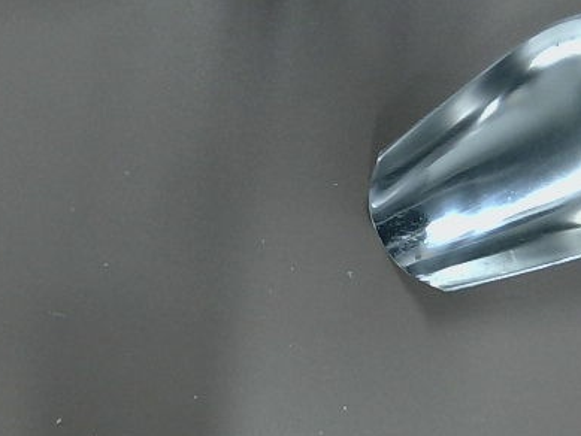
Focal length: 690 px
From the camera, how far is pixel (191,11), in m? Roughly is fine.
about 0.34 m
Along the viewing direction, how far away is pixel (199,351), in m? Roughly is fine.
about 0.32 m
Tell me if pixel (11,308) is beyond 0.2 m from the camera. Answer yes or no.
yes
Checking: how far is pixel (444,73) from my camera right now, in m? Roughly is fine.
about 0.33 m
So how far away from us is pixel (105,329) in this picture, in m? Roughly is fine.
about 0.32 m
